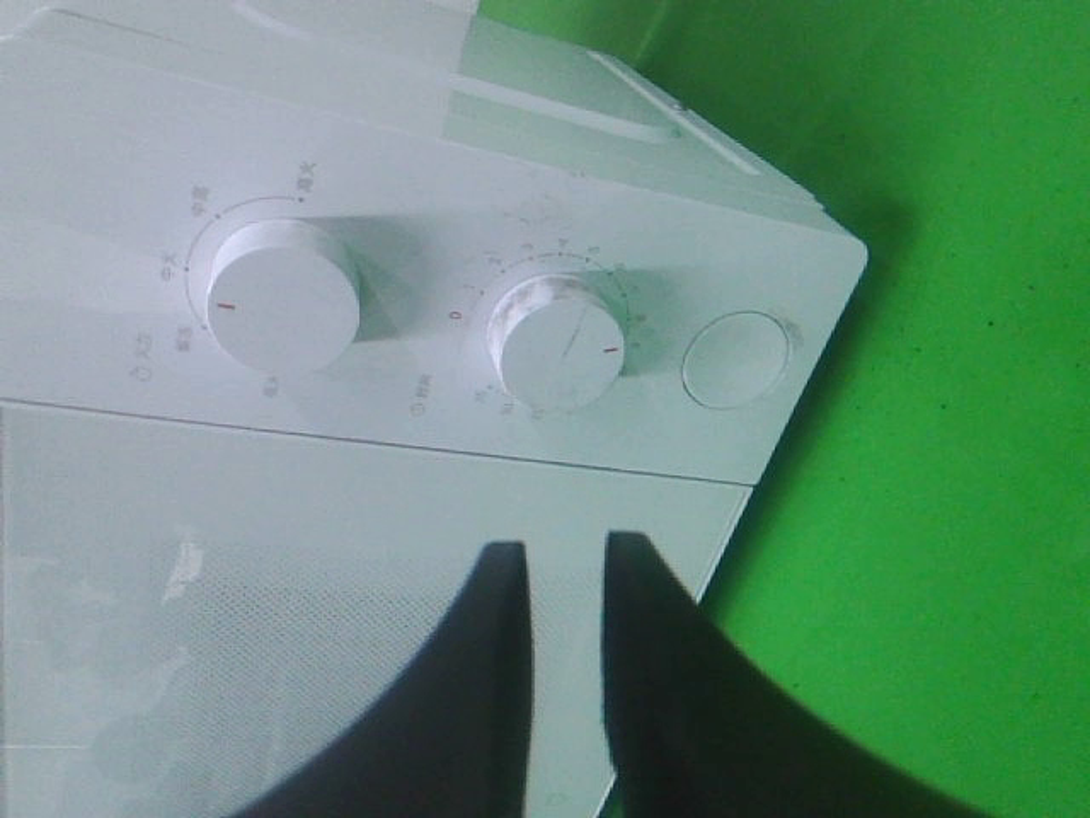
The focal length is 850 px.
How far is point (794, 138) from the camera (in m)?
0.34
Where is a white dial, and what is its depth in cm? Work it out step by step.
Location: (285, 280)
Endpoints: (283, 220), (283, 372)
Size in the image = 372 - 220 = 152 px
Physical size ≈ 3.9 cm
Distance = focal length · physical size / size in the image = 850 · 3.9 / 152 = 21.8 cm
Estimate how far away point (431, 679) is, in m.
0.08
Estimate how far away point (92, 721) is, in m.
0.29
